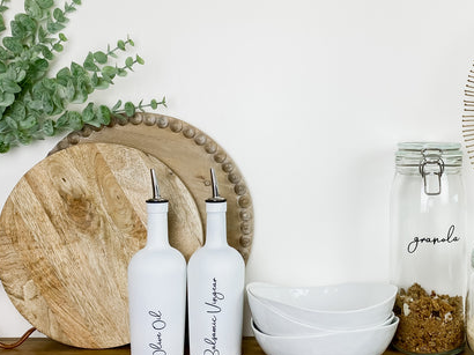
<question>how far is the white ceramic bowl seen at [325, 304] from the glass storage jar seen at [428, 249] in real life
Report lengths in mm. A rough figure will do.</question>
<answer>167 mm</answer>
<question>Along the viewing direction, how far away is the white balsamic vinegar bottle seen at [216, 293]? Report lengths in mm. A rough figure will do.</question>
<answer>1012 mm</answer>
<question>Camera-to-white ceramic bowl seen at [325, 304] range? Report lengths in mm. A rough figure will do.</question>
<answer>1093 mm</answer>
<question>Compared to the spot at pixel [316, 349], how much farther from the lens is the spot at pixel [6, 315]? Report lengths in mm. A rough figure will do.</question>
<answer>173 mm</answer>
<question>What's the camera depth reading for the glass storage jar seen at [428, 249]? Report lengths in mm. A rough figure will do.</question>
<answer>1078 mm</answer>
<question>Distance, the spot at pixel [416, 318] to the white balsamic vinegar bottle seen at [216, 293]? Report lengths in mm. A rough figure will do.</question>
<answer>279 mm</answer>
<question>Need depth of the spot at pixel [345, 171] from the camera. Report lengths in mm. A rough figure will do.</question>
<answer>1129 mm</answer>
